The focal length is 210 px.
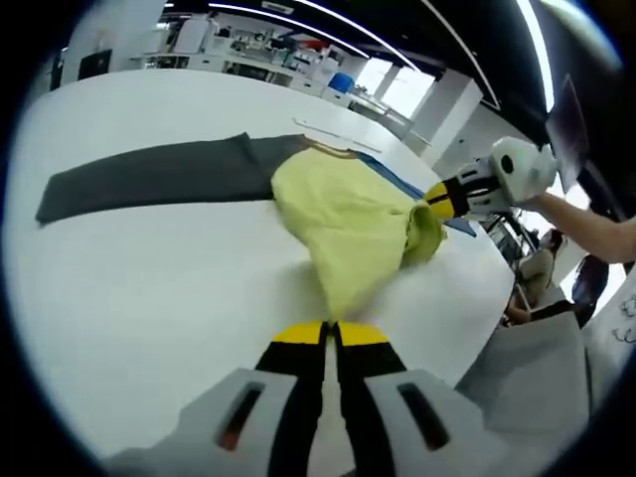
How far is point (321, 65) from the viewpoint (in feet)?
6.25

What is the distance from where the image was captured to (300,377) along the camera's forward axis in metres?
0.06

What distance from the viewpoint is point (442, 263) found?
0.31m

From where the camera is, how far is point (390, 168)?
1.743ft

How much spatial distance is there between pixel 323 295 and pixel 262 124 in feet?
1.21

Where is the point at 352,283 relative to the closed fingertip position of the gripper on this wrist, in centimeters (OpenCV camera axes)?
(1.9, -1.6, 1.2)

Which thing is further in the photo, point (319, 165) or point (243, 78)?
point (243, 78)

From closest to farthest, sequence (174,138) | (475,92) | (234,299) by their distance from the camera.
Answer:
(234,299)
(174,138)
(475,92)

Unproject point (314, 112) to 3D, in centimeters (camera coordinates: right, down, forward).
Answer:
(-4.3, -40.5, 62.5)

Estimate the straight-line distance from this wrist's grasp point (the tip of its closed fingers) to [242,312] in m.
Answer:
0.06

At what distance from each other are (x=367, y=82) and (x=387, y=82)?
0.81 metres

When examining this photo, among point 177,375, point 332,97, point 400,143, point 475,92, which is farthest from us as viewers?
point 475,92

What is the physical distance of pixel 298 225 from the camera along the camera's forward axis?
0.21 meters

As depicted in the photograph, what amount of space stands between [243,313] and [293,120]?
481mm

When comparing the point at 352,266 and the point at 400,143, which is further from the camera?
the point at 400,143

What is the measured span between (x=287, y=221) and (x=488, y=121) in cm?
572.6

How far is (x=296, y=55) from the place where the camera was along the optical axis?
173.07 inches

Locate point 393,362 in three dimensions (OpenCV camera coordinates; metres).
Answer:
(0.027, 0.053, 0.071)

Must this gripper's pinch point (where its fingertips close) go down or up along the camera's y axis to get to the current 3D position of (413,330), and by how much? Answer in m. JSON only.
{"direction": "down", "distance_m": 0.053}

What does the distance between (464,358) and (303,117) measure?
0.64m

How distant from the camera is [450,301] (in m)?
0.25

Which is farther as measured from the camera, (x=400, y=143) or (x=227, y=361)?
(x=400, y=143)

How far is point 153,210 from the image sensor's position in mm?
146

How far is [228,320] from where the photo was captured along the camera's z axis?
0.12 m

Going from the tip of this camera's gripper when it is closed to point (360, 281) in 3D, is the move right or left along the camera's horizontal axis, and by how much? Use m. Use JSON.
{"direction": "right", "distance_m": 0.025}

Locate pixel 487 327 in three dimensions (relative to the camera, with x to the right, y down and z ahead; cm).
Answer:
(27.3, 16.2, 25.2)

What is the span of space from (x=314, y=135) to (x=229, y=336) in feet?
1.47
